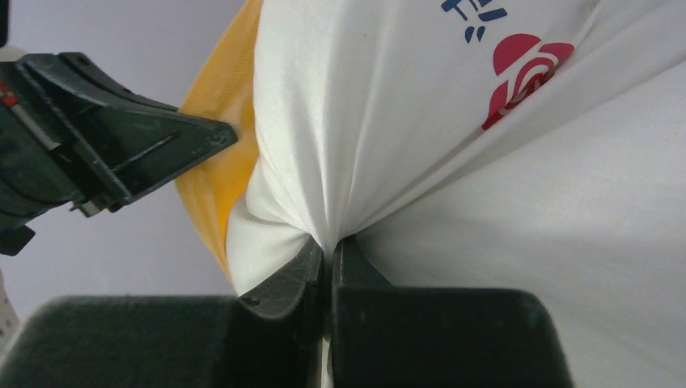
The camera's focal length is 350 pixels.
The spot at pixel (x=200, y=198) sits 9.8 in from the camera.
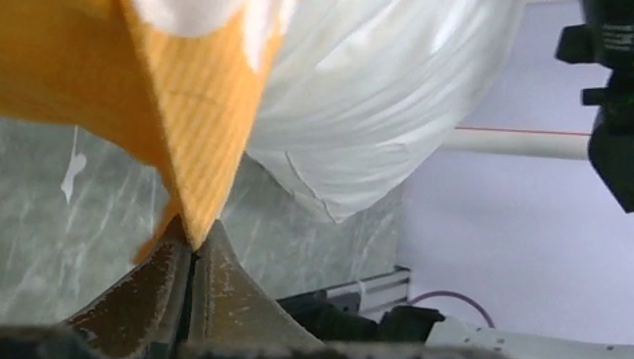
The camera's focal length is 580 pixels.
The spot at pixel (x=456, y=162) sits 36.4 in from the camera.
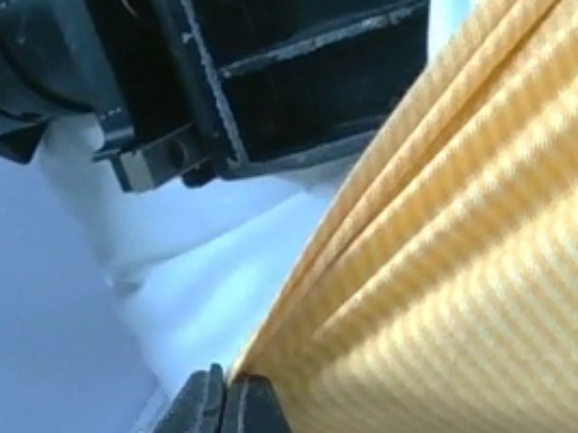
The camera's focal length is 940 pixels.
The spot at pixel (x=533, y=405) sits 5.2 in from the camera.
